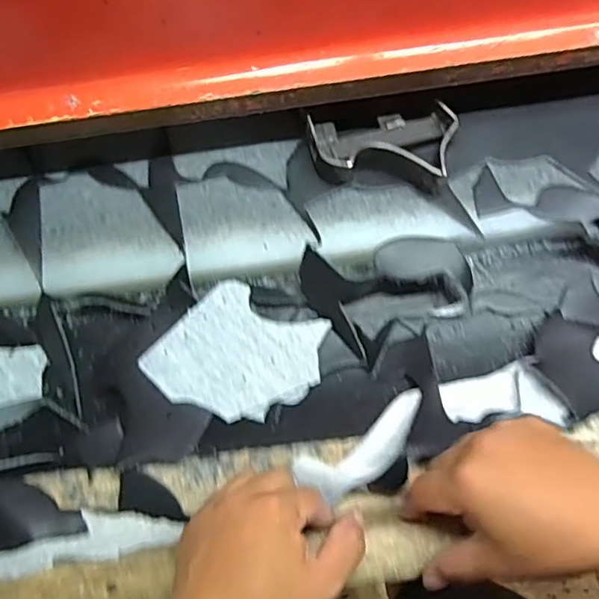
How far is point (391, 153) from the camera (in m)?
0.449
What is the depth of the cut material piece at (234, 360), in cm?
45.7
